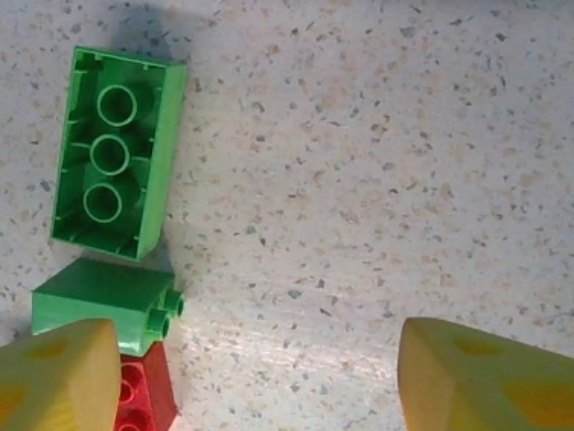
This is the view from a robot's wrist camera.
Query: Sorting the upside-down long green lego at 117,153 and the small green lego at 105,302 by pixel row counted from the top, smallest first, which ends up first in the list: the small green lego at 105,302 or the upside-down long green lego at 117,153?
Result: the upside-down long green lego
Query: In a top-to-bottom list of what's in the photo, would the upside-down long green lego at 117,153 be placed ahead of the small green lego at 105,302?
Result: yes
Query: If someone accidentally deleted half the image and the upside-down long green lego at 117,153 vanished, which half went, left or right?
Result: left
